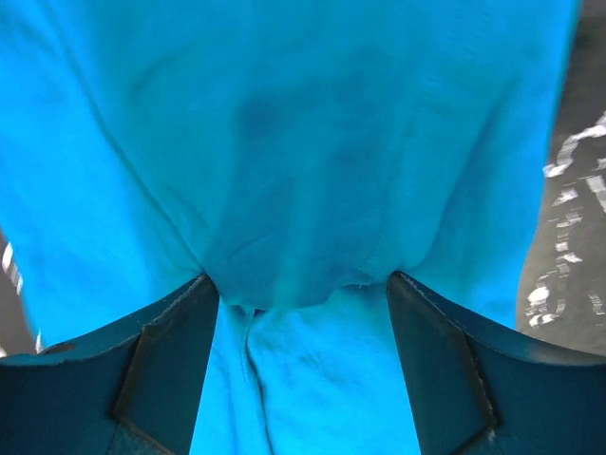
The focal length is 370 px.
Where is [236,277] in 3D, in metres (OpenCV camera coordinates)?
(-0.027, 0.020, 0.148)

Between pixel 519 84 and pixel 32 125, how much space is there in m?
0.17

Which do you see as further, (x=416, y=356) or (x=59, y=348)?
(x=416, y=356)

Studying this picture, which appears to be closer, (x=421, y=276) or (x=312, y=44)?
(x=312, y=44)

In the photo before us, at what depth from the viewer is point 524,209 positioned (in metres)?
0.13

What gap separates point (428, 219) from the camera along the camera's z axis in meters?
0.14

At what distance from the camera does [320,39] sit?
115 mm

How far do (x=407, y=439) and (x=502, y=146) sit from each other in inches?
5.49

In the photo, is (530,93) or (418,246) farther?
(418,246)

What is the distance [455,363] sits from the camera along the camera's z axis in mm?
85

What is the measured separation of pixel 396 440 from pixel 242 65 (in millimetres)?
176

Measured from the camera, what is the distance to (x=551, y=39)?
111 mm

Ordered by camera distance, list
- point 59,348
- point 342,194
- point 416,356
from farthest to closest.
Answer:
point 342,194
point 416,356
point 59,348

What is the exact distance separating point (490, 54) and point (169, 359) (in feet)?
0.42

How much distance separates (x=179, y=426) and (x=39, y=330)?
0.352ft

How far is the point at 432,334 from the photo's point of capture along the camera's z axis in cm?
10.0

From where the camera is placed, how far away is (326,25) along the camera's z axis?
0.11m

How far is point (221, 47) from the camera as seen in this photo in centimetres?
11.8

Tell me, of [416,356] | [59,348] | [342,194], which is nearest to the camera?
[59,348]

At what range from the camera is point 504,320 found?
0.15 meters

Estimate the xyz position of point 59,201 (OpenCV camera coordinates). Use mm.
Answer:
(-95, -10, 145)

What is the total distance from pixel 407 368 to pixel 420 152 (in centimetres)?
7.4

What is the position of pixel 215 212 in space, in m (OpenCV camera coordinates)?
(-0.033, -0.006, 0.139)
